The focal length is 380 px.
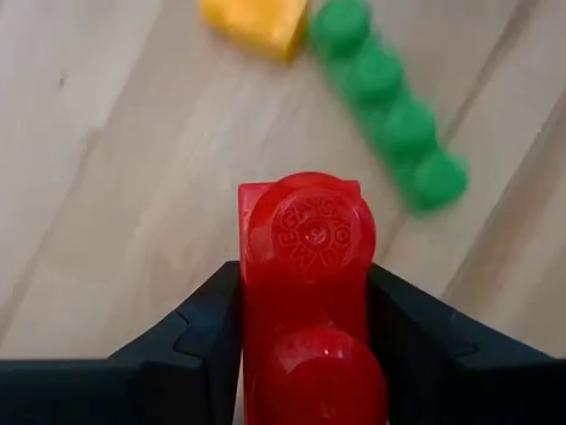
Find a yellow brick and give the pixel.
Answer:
(257,24)

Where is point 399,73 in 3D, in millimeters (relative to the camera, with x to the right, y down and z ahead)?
(58, -69, 195)

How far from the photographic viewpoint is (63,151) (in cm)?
23.6

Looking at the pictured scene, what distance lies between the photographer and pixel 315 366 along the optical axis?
0.234 ft

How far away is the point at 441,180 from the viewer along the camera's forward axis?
0.663 feet

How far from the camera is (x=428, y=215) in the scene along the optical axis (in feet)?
0.78

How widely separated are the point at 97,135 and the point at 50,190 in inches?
1.89

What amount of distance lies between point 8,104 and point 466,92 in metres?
0.28

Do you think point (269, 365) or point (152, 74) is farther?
point (152, 74)

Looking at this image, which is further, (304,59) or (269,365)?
(304,59)

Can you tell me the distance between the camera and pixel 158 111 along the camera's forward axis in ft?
0.77

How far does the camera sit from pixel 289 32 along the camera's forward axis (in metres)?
0.20

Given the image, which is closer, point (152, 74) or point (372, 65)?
point (372, 65)

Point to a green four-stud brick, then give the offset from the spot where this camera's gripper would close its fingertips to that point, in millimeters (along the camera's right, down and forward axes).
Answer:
(388, 100), offset (50, -78, 91)

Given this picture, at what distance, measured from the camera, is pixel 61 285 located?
242 mm

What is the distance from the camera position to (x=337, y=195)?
3.24 inches

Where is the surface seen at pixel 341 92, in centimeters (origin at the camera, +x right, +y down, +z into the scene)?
(3.4, -7.1, 22.8)

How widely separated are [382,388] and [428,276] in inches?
6.86

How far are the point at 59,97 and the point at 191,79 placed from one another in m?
0.09
